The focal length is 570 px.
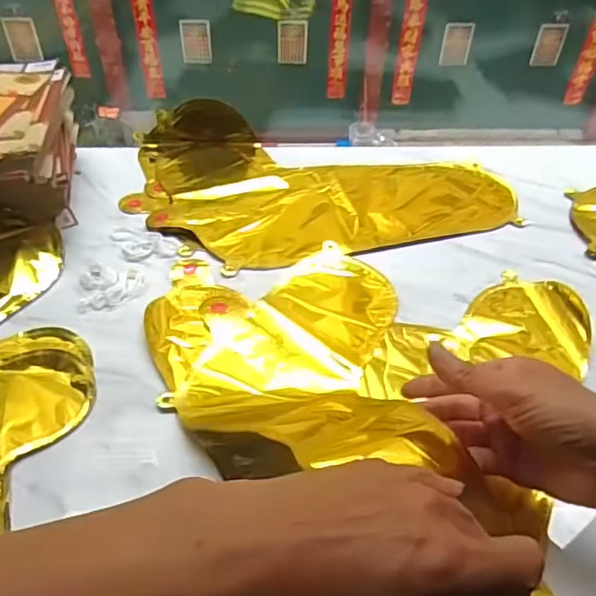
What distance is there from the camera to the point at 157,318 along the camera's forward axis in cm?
50.4

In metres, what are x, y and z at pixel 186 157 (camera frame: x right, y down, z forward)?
(-0.139, -0.175, 0.705)

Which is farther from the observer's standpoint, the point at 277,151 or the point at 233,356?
the point at 277,151

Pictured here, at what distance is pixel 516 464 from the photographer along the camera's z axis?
14.90 inches

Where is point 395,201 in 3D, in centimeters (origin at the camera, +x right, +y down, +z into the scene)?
(11.4, -11.2, 65.6)

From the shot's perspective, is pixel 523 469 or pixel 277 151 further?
pixel 277 151

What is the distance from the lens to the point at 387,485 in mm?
255

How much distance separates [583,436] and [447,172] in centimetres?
43.9

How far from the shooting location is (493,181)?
0.682m

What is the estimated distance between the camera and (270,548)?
22.8cm

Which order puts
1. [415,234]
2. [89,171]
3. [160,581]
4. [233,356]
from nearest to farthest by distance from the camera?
1. [160,581]
2. [233,356]
3. [415,234]
4. [89,171]

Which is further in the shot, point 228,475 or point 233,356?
point 233,356

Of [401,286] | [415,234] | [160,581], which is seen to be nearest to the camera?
[160,581]

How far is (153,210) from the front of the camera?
24.62 inches

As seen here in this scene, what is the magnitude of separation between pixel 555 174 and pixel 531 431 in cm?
45.0

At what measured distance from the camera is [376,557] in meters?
0.229

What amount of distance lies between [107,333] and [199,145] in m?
0.312

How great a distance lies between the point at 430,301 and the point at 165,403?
262 mm

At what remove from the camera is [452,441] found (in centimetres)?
38.0

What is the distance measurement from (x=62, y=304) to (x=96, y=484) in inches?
7.47

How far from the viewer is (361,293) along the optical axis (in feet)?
1.791

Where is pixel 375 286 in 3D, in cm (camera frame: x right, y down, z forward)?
(7.5, -1.1, 55.1)

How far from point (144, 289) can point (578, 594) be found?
43.7cm
